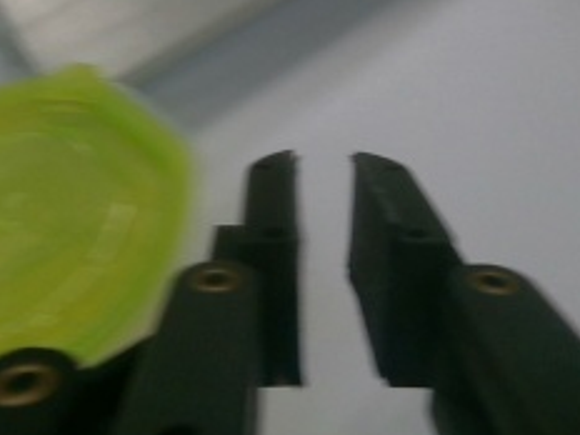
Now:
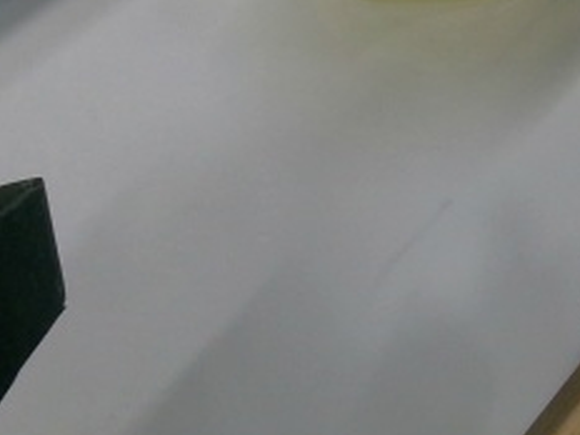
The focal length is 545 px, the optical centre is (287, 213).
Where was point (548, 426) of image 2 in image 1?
out of view
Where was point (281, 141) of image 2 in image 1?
hidden
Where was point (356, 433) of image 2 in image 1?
out of view
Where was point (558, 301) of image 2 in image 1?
out of view
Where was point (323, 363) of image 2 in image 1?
out of view
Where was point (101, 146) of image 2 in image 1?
hidden
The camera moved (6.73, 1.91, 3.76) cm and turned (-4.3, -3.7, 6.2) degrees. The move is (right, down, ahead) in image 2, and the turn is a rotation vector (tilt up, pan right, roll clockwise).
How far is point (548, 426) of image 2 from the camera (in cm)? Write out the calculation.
Match in image 1: out of view, so can't triangulate
Estimated depth ≈ 11.4 cm
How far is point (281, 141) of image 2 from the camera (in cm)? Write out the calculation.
Match in image 1: hidden, so can't triangulate
Estimated depth ≈ 15.7 cm
